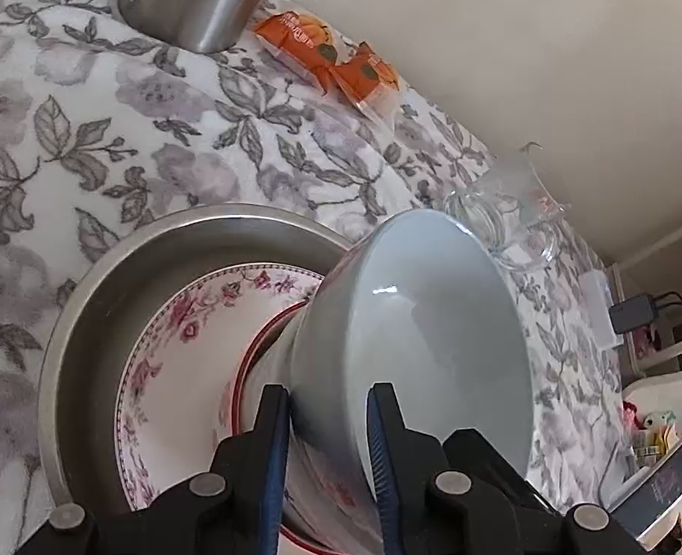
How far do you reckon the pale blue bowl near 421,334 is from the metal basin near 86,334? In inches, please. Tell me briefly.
I'd say 5.4 inches.

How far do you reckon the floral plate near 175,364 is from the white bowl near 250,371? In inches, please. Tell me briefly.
I'd say 2.7 inches.

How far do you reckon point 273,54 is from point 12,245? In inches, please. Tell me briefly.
I'd say 11.8 inches.

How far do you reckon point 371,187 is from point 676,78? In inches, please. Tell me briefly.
I'd say 19.2 inches.

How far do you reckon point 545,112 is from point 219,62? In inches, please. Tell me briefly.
I'd say 17.9 inches.

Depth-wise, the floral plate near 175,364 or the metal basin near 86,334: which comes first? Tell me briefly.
Should be the metal basin.

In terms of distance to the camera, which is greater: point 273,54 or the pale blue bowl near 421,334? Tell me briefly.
The farther one is point 273,54.

